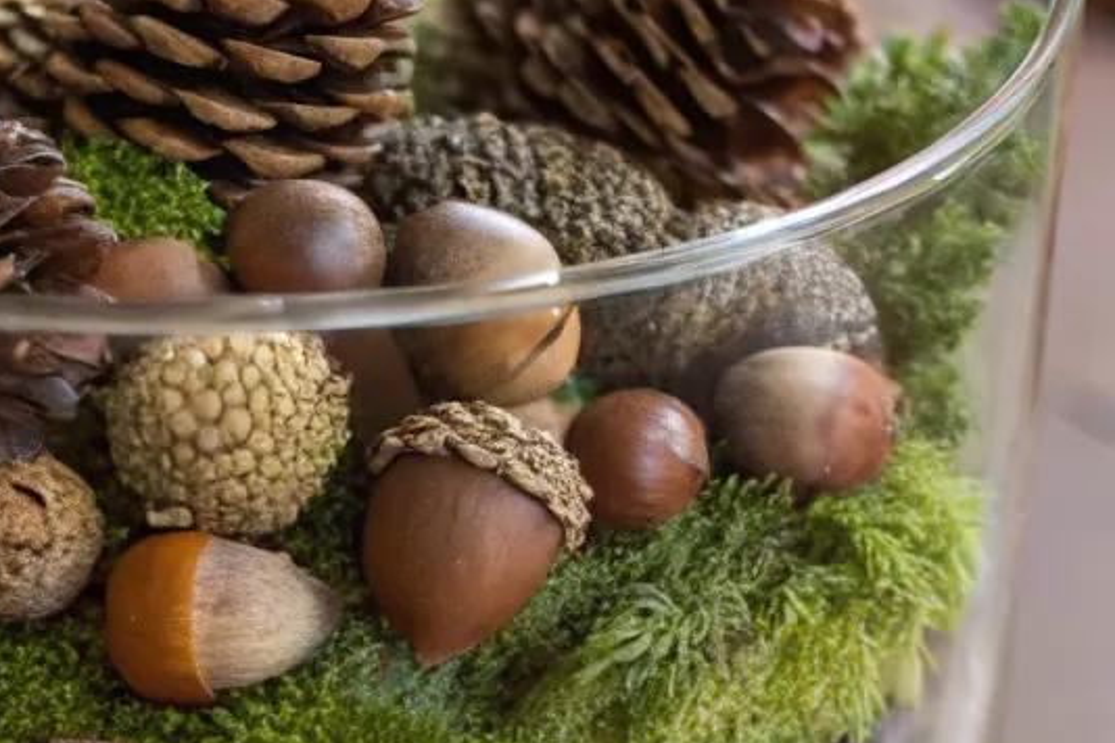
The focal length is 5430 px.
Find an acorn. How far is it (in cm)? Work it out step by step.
Location: (466, 522)
Edge pixels: (412, 648), (514, 414)
Apparent span = √((514 − 412)² + (648 − 414)²) = 255 px
Real span ≈ 2.8 cm
Distance from the camera = focal length × real span / apparent span = 5430 × 2.8 / 255 = 59.6 cm
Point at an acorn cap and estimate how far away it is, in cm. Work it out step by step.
Location: (497, 456)
Edge pixels: (397, 420), (587, 495)
Apparent span = √((587 − 397)² + (495 − 420)²) = 204 px
Real span ≈ 2.2 cm
Distance from the camera = focal length × real span / apparent span = 5430 × 2.2 / 204 = 58.6 cm
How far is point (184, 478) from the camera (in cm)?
58.8
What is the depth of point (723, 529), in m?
0.61
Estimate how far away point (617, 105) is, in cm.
65.5
